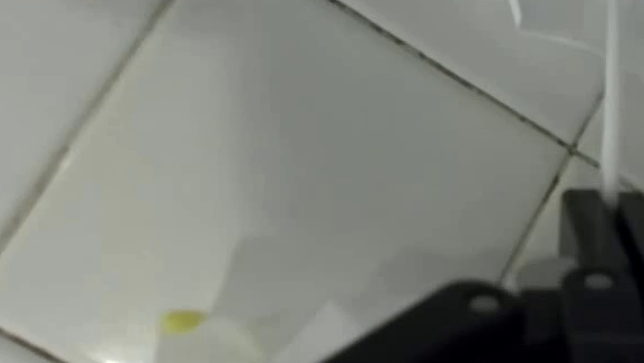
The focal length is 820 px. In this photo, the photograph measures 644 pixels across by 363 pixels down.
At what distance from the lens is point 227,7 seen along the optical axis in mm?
215

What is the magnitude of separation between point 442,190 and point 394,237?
1.8 cm

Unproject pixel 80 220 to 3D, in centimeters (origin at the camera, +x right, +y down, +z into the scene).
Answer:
(-5.7, 0.9, 21.0)

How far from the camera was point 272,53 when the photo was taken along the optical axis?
21.5 cm

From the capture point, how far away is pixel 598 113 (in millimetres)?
219

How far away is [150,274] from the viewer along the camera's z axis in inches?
8.26

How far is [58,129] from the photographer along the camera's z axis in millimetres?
211

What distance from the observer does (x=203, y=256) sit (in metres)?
0.211

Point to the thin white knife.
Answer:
(613, 107)

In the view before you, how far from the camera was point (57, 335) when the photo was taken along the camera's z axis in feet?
0.682

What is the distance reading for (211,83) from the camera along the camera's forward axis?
8.41 inches

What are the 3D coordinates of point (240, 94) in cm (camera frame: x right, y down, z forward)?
(-2.0, -2.2, 21.4)

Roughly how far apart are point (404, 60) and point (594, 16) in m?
0.053

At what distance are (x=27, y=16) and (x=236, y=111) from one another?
5.4 centimetres

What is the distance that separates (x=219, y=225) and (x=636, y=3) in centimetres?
12.5
